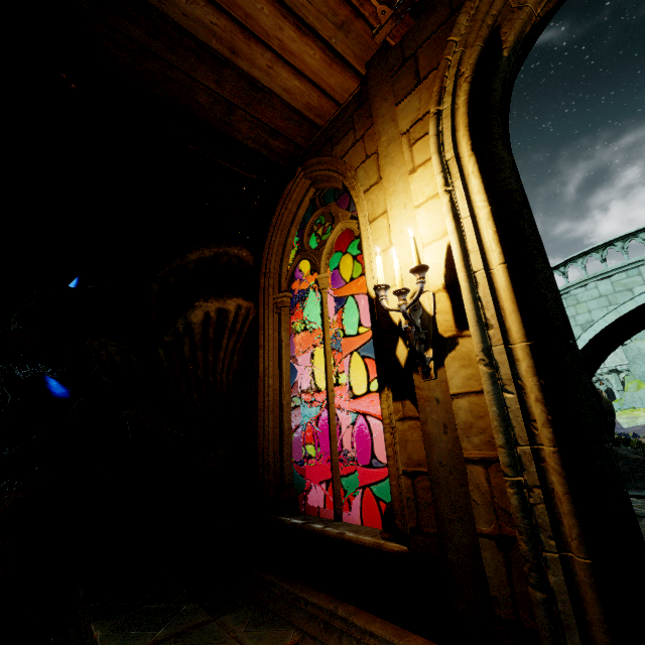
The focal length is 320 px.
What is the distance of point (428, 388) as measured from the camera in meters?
2.22

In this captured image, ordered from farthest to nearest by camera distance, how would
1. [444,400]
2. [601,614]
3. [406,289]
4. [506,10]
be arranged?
[506,10] > [406,289] > [444,400] > [601,614]

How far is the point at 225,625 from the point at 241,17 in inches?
213

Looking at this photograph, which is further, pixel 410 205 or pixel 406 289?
pixel 410 205

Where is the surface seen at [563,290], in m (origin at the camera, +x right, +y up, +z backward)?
(10.23, 1.35, -13.67)

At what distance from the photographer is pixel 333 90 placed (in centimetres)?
375

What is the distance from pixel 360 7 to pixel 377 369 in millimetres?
3221

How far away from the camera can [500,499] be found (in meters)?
1.76

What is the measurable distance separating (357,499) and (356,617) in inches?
104

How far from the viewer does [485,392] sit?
1864 millimetres

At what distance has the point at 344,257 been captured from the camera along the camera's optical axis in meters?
7.48

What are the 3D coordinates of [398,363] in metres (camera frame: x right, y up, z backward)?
(0.61, -0.33, -2.58)

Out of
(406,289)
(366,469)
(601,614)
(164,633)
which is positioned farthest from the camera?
(366,469)

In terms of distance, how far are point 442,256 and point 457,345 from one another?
655 mm

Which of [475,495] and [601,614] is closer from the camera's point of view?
[601,614]

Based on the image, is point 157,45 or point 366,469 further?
point 366,469

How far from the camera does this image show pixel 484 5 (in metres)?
2.44

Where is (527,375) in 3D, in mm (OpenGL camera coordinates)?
(1130, -291, -1776)

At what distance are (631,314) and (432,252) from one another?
47.4ft

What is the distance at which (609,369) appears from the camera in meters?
40.3

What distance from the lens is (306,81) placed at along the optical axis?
3635 millimetres

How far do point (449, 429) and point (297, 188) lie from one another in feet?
12.3

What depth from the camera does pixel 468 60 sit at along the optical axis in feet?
8.07
